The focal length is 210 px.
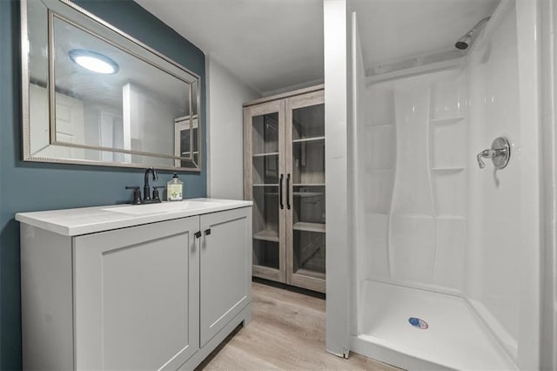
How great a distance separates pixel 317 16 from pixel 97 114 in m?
1.55

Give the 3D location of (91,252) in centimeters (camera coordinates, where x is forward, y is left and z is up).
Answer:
(70, 62, -22)

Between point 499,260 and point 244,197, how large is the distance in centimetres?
208

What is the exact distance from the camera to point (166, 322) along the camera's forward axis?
944 mm

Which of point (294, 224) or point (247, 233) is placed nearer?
point (247, 233)

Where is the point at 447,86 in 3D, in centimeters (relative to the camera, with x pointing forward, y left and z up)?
(191, -153, 89)

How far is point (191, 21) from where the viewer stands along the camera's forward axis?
154 cm

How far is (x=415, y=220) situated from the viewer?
2.03 m

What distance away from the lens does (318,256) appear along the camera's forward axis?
2008mm

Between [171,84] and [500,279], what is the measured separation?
2645 mm

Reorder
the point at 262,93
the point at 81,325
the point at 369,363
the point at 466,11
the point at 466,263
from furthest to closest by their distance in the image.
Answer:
the point at 262,93 → the point at 466,263 → the point at 466,11 → the point at 369,363 → the point at 81,325

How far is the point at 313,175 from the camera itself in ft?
6.75

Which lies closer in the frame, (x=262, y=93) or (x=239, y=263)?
(x=239, y=263)

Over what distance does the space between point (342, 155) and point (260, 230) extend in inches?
54.2

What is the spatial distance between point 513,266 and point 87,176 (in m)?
2.48

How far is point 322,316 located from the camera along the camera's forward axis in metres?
1.62

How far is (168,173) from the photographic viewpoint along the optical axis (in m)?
1.59

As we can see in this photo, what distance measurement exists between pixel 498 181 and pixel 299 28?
5.79 ft

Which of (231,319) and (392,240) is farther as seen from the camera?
(392,240)

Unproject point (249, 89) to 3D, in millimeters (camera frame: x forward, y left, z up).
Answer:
(2479, 343, 1131)

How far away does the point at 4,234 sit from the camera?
90cm

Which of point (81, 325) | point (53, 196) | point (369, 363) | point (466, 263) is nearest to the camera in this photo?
point (81, 325)

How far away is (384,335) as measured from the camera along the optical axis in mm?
1314
